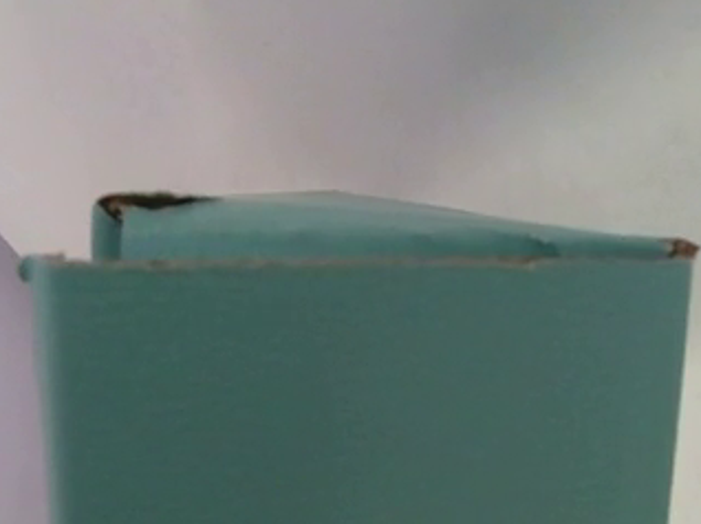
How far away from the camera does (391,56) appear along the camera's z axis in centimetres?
20.2

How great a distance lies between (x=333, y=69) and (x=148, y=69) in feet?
0.33

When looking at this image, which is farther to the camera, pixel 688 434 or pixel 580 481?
pixel 688 434

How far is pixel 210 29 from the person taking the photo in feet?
0.83

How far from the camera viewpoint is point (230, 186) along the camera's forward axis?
31.4 cm

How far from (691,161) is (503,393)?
12.1 cm

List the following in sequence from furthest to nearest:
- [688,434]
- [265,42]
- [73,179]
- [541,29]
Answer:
[73,179] > [265,42] > [688,434] > [541,29]

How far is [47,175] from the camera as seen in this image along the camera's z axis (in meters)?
0.47

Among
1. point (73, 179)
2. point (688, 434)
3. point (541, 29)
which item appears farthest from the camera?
point (73, 179)

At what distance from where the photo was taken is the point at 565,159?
0.598 feet

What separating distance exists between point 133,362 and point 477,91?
152mm

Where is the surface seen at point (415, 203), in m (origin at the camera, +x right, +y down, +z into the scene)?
(0.017, -0.015, 0.232)

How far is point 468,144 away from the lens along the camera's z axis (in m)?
0.20

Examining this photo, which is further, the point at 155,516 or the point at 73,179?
the point at 73,179

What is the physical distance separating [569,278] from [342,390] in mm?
16

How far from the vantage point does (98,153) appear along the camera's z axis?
39.1 centimetres

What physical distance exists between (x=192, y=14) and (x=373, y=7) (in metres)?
0.08

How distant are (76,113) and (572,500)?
356 millimetres

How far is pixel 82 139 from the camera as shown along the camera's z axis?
394mm

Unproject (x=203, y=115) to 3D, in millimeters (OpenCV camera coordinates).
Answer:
(-48, -47, 292)

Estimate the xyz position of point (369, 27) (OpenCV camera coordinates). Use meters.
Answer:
(0.004, -0.052, 0.202)

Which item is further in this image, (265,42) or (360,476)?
(265,42)

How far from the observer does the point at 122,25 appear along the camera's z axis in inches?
11.42
